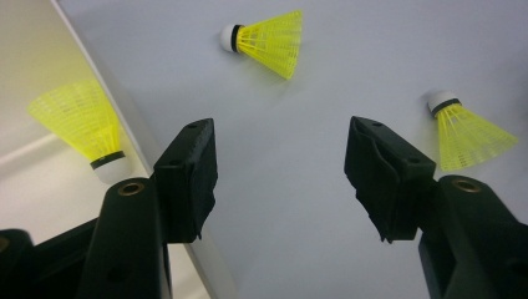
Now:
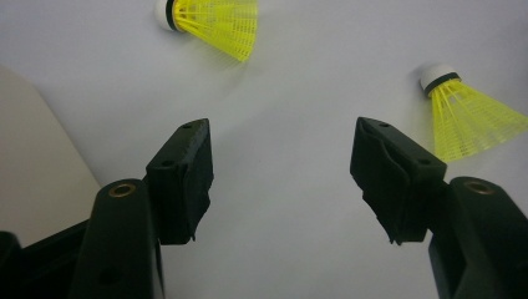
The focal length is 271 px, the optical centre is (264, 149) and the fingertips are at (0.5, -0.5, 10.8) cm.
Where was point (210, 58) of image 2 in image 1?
[260, 75]
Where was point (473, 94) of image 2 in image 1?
[472, 116]
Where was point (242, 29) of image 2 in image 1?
[287, 53]
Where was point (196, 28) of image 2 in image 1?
[253, 50]
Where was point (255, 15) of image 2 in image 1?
[298, 43]
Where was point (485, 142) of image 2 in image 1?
[480, 156]
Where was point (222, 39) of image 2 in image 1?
[271, 59]
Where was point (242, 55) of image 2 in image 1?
[286, 74]
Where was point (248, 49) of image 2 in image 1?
[291, 69]
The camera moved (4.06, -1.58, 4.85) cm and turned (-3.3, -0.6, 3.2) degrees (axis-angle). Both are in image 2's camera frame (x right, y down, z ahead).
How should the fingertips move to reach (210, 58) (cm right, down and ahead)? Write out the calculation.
In image 1: (260, 75)
Lens distortion: small
With the camera's turn undone = (260, 75) rotated by (3.3, 0.6, -3.2) degrees = (258, 58)
Parallax in x = 258 - 210 = 48 px
Pixels from centre = 258 - 264 = -6 px
Depth = (focal length * move right - pixels from centre * move ahead) / parallax = (271 * 4.06 - (-6) * 4.85) / 48 = (1100.26 - (-29.1)) / 48 = 1129.36 / 48 = 23.5 cm
Right of the camera = (x - centre x) * depth / focal length = (210 - 264) * 23.5 / 271 = -4.7 cm
Down from the camera = (y - centre y) * depth / focal length = (58 - 149) * 23.5 / 271 = -7.9 cm
Offset = (right, down, depth) - fingertips = (-4.7, -7.9, 23.5) - (0.5, -0.5, 10.8) = (-5.2, -7.4, 12.7) cm
If I closed now, would that point be between the fingertips? no
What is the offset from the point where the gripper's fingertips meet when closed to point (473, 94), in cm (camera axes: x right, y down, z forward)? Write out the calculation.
In image 1: (472, 116)
Lens distortion: small
With the camera's turn undone = (472, 116) rotated by (3.3, 0.6, -3.2) degrees = (476, 88)
Parallax in y = 88 - 94 = -6 px, too small to triangulate
Depth: about 20.9 cm
Right of the camera: about 16.3 cm
Down from the camera: about -4.3 cm
Offset = (right, down, depth) - fingertips = (16.3, -4.3, 20.9) - (0.5, -0.5, 10.8) = (15.8, -3.8, 10.1) cm
If I closed now, would that point be between the fingertips? no
